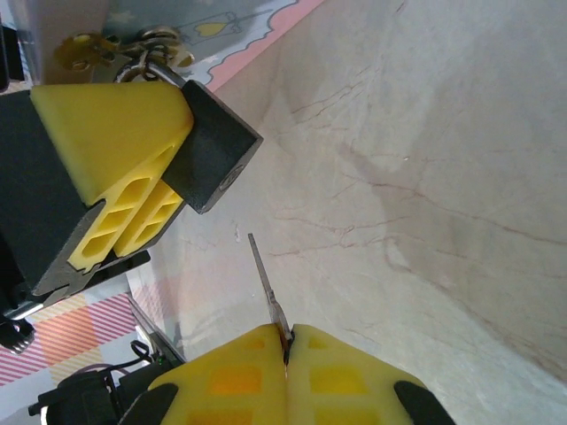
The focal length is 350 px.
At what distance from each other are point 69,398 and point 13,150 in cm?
38.1

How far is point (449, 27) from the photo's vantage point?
0.249 ft

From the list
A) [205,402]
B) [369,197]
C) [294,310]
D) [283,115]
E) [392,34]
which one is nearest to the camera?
[205,402]

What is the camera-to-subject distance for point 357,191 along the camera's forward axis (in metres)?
0.111

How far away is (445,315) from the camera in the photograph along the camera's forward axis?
9.5 cm

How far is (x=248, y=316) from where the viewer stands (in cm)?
21.0

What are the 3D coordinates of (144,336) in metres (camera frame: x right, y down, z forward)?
(-0.243, 0.223, 0.626)

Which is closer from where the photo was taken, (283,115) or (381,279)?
(381,279)

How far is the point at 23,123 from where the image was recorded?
0.294 feet

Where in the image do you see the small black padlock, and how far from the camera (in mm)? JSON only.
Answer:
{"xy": [210, 145], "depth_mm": 105}

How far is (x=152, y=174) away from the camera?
0.103 metres

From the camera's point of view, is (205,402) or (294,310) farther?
(294,310)

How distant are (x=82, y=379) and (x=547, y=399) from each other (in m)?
0.444

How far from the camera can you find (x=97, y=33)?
0.091 metres

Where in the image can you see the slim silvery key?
[266,282]

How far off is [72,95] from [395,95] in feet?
0.278

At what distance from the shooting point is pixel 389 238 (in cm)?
10.5

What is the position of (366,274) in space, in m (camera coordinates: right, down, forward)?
(0.029, 0.021, 0.117)

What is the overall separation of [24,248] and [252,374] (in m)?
0.074
